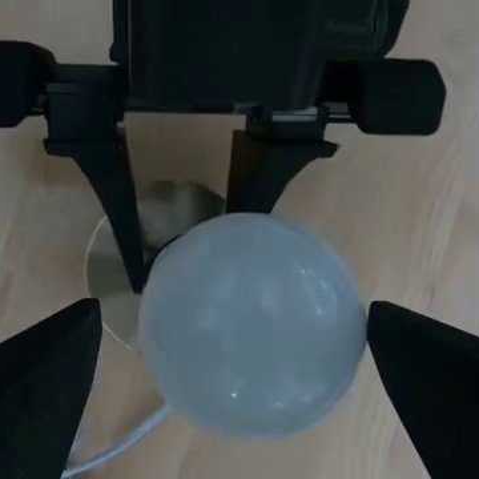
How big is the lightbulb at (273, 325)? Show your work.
Actual size ≈ 5.8 cm
Opposite edges: (140, 325), (365, 325)
Apparent size = 365 - 140 = 225 px
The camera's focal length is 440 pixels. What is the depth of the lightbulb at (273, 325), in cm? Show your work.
Distance from the camera = focal length · actual size / apparent size = 440 · 5.8 / 225 = 11.3 cm
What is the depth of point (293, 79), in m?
0.10
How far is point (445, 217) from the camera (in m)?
0.28
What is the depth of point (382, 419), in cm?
26.9
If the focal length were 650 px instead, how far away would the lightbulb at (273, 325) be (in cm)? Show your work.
Distance from the camera = focal length · actual size / apparent size = 650 · 5.8 / 225 = 16.8 cm
